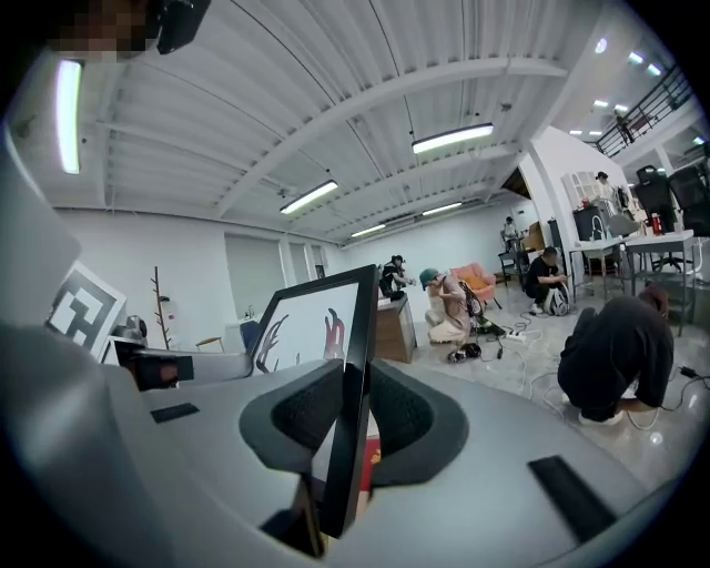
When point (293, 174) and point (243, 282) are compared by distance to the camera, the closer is point (293, 174).
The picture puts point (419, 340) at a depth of 2.23 metres.
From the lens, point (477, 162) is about 2.60 metres away.
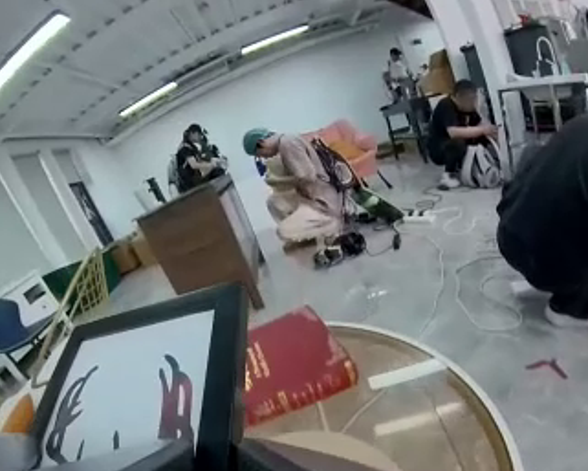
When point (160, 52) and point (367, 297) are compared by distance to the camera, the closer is point (367, 297).
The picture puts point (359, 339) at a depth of 0.46 metres.
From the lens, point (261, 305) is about 1.51 metres away.
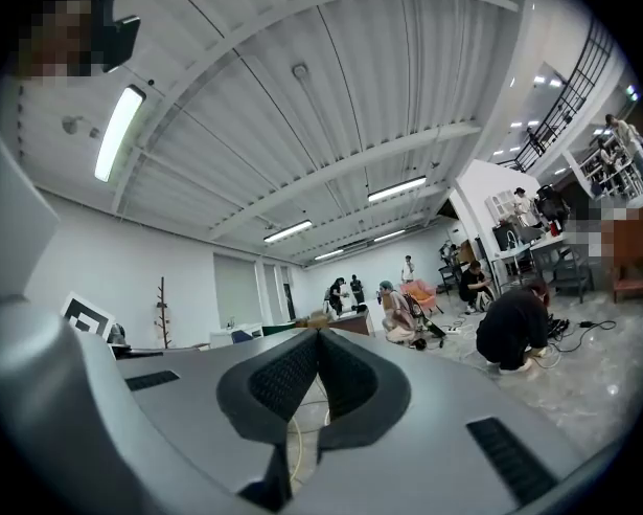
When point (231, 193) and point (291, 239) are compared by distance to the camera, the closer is point (231, 193).
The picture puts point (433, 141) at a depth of 1.69 metres.
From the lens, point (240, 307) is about 3.61 metres away.
